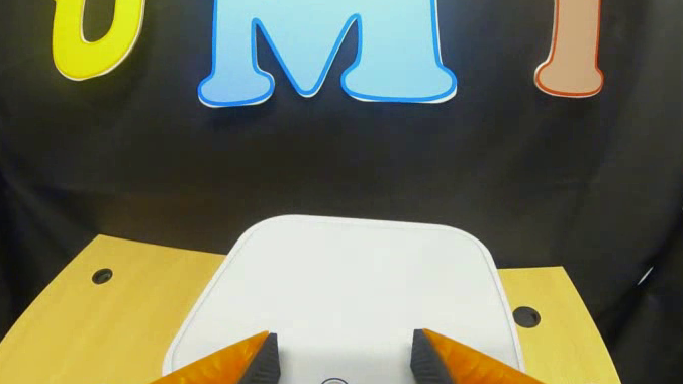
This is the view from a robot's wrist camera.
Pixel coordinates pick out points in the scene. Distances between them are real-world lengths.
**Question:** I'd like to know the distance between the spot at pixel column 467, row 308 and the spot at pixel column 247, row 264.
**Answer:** 16 cm

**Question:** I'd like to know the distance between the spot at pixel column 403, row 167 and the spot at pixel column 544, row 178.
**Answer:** 25 cm

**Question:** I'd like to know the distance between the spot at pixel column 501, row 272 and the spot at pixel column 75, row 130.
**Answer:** 93 cm

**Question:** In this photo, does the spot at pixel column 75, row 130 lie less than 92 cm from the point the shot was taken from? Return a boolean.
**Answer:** true

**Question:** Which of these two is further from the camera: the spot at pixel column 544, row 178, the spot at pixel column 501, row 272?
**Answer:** the spot at pixel column 501, row 272

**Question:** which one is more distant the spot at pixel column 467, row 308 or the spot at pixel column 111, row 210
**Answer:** the spot at pixel column 111, row 210

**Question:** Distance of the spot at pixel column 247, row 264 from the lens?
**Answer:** 23 cm

